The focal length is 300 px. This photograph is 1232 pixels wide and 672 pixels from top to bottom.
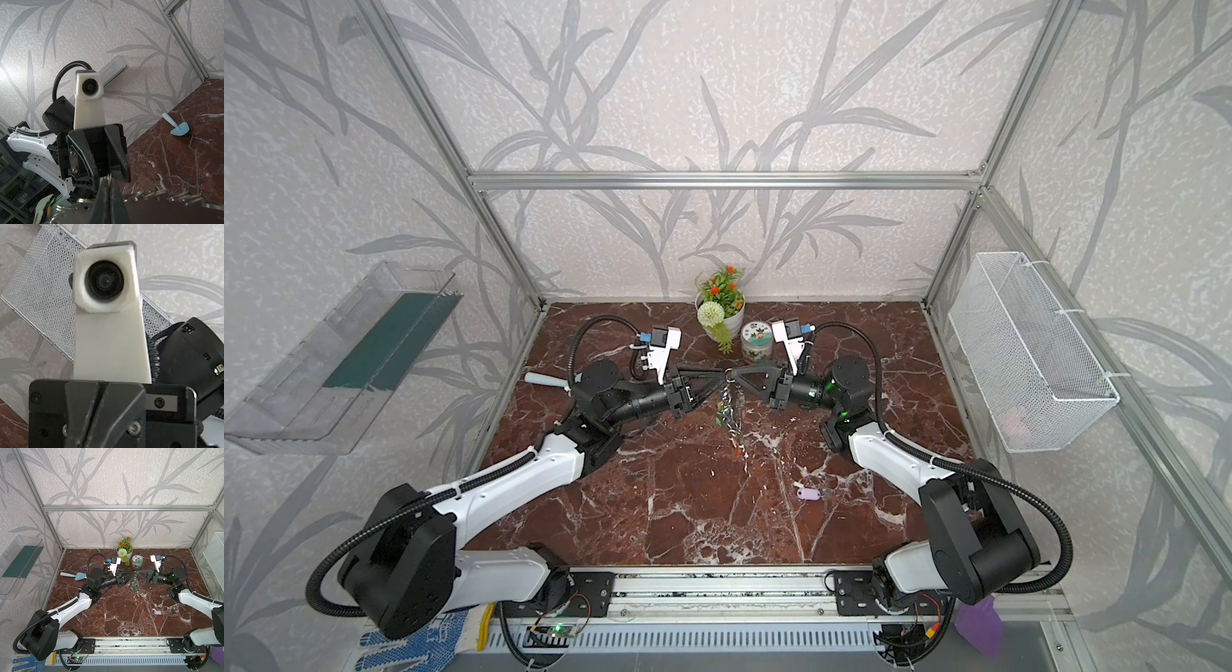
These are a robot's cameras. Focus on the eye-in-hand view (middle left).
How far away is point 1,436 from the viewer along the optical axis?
21.86 inches

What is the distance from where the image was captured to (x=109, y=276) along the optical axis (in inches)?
6.90

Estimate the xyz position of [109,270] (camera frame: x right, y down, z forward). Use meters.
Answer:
(-0.003, -0.034, 0.174)

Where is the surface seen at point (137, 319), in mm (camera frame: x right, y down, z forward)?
(13, -8, 178)

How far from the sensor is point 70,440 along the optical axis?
119 mm

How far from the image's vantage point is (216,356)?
0.817 feet

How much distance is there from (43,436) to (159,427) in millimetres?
73

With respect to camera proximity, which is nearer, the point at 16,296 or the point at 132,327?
the point at 132,327

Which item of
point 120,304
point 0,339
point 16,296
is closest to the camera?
point 120,304

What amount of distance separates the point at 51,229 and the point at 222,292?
0.37m

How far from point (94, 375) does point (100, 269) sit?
0.06 metres

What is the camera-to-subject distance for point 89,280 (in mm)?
176

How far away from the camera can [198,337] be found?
258 mm

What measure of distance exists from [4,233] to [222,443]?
2.033 feet

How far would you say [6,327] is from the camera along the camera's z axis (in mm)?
711

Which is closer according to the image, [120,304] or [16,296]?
[120,304]

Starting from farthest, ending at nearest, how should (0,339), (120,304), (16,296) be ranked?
(0,339) → (16,296) → (120,304)

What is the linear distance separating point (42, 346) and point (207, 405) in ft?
1.69

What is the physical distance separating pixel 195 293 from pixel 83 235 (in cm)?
26.8

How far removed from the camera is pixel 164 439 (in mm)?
180

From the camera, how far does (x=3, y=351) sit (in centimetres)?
71.7

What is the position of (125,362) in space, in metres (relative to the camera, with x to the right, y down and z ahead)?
(0.007, 0.015, 0.180)
